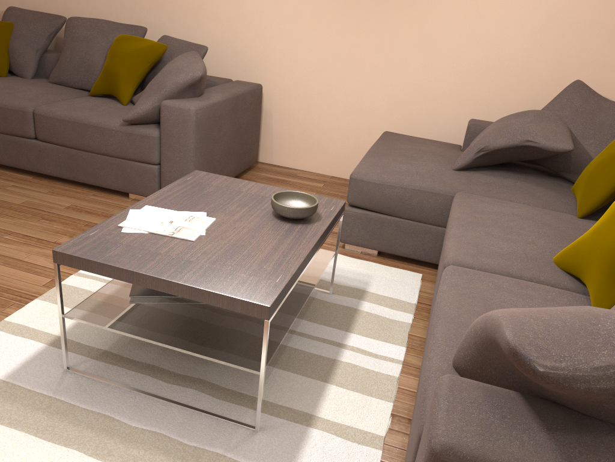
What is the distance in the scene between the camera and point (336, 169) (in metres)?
4.86

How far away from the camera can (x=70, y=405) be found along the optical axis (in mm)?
2008

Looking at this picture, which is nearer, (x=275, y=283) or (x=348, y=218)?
(x=275, y=283)

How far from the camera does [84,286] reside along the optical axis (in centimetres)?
276

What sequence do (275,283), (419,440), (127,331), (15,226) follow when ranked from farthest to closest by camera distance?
(15,226), (127,331), (275,283), (419,440)

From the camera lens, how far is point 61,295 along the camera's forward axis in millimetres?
2039

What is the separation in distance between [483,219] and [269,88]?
271cm

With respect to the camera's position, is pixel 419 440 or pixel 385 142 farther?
pixel 385 142

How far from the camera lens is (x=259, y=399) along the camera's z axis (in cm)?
193

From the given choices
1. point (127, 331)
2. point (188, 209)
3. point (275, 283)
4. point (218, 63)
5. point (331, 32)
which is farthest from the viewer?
point (218, 63)

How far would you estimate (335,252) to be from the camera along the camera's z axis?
284cm

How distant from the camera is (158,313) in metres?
2.16

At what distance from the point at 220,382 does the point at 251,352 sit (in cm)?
32

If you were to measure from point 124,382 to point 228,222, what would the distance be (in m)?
0.78

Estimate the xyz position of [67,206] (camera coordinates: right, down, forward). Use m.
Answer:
(-1.65, -0.17, 3.66)

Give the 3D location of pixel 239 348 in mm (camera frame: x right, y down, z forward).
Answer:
(-258, 441, 2012)

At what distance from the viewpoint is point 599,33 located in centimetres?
389

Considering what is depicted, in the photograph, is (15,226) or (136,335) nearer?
(136,335)

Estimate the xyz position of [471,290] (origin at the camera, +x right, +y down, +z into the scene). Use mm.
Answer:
(621, 225, 2022)

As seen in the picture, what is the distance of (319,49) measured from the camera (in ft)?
14.8

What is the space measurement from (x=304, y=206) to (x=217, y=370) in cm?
85

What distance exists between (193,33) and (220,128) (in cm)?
140

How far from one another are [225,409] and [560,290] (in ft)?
4.60
